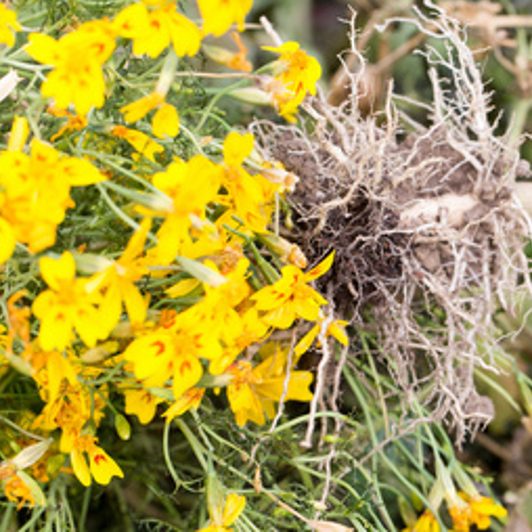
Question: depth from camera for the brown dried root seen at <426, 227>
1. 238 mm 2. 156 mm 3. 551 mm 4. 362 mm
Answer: 4

